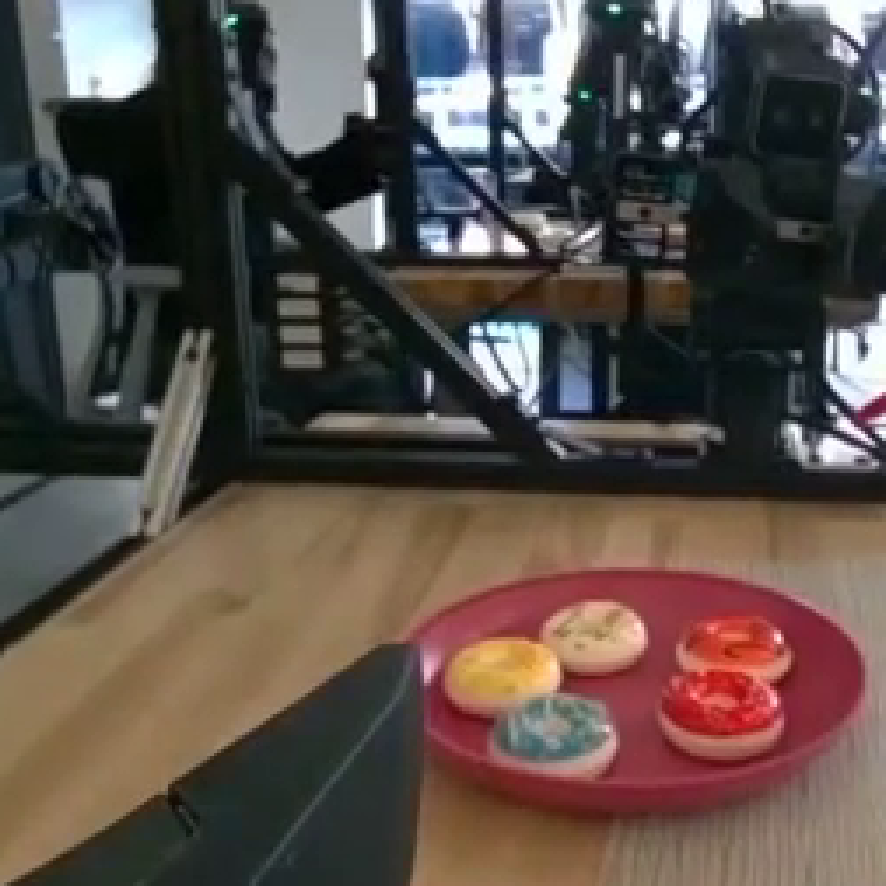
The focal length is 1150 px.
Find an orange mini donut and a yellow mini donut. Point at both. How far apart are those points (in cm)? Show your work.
Orange mini donut: pixel (730, 642), depth ≈ 50.3 cm
Yellow mini donut: pixel (502, 670), depth ≈ 48.4 cm
Gap in the image plane ≈ 10.0 cm
Depth gap = 50.3 − 48.4 = 1.9 cm
Straight-line distance = √(gap in the image plane² + depth gap²) = √(10.0² + 1.9²) = 10.2 cm
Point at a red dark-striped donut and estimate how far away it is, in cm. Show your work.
Pixel: (723, 723)
Opposite edges: (660, 716), (782, 716)
Span in the image = 782 − 660 = 122 px
Real span ≈ 4.8 cm
Depth = focal length × real span / span in the image = 1150 × 4.8 / 122 = 45.2 cm
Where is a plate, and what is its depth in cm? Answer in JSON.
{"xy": [660, 782], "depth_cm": 39.6}
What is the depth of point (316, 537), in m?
0.69
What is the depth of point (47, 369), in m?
0.86
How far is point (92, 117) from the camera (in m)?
0.80
